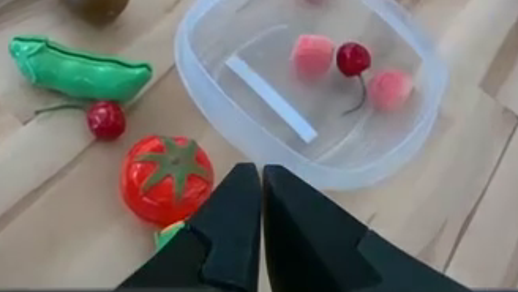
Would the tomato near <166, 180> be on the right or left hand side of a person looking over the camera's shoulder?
Left
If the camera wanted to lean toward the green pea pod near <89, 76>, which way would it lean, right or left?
Left
